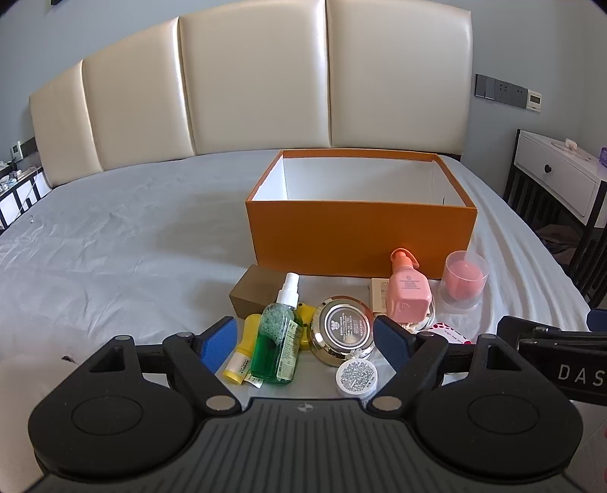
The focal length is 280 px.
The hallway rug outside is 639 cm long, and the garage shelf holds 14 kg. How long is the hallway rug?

639 cm

Between the bed near (113, 247) and the spot at (228, 195), which is further from where the shot was taken? Answer in a sentence.

Of the two, the spot at (228, 195) and the bed near (113, 247), the farther is the spot at (228, 195).

I need to know which of the spot at (302, 219) and the spot at (291, 29) is farther from the camera. Answer in a sentence.

Of the pair the spot at (302, 219) and the spot at (291, 29), the one farther out is the spot at (291, 29).

Give the depth of the spot at (502, 164) relative to the camera. Answer in a sentence.

The camera is separated from the spot at (502, 164) by 88.6 cm.

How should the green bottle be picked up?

Grip it gently around the body and keep it upright, without pressing the spray top.

For this image, is the open box near (360, 235) less than 26 cm away from the camera?

No.

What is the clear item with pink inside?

It looks like a clear cup with something pink in it.

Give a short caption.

A robot gripper faces an open orange box and assorted toiletries on a bed with a padded cream headboard.

